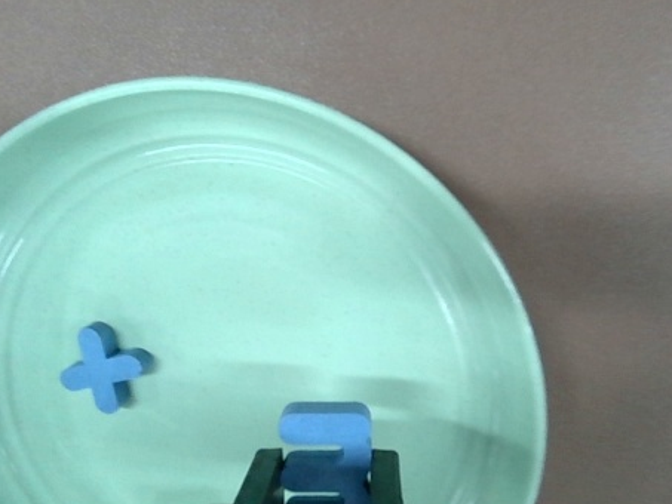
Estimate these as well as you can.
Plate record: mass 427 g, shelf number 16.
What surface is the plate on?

It is on a plain brown surface.

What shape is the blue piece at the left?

It is shaped like a plus sign or cross with rounded ends.

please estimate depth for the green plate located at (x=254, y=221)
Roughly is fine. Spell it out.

eighteen centimetres

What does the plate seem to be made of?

Smooth, glossy plastic or ceramic

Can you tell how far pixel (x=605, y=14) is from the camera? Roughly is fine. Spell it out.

sixteen centimetres

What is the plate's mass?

The plate's mass is 427 g.

